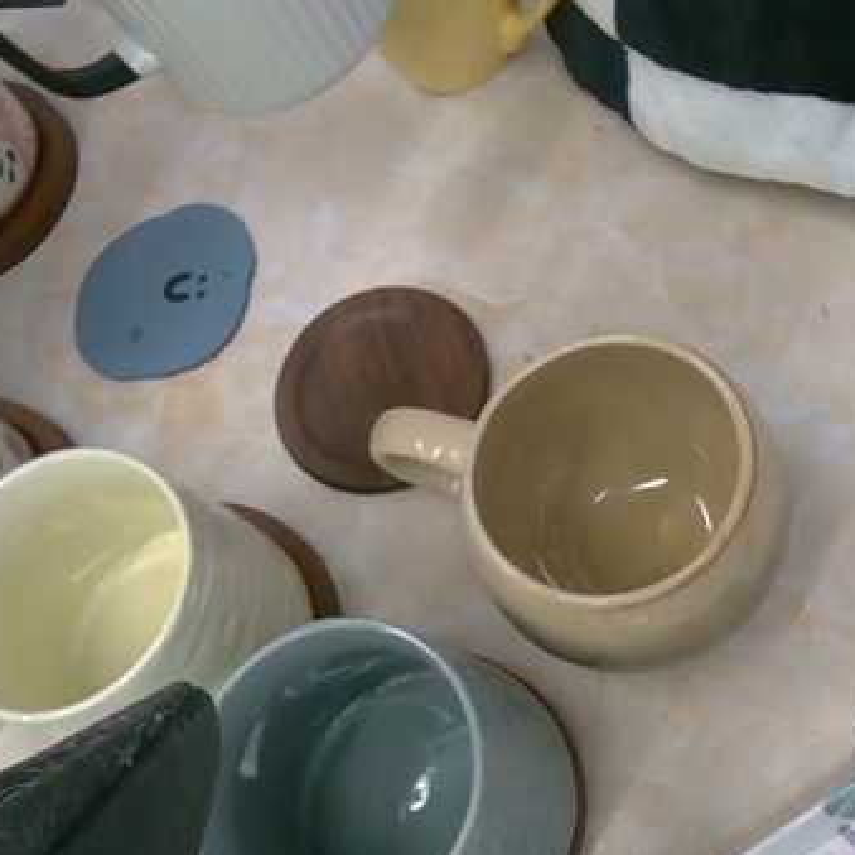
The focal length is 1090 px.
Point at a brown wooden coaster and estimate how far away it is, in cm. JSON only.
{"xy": [384, 354], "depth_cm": 44.1}
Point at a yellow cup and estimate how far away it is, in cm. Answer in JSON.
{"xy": [460, 26], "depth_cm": 44.1}
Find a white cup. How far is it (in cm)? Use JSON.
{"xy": [109, 593], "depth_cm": 41.5}
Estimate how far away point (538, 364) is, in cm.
32.8
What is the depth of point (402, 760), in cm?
38.2
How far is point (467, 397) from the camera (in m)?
0.427
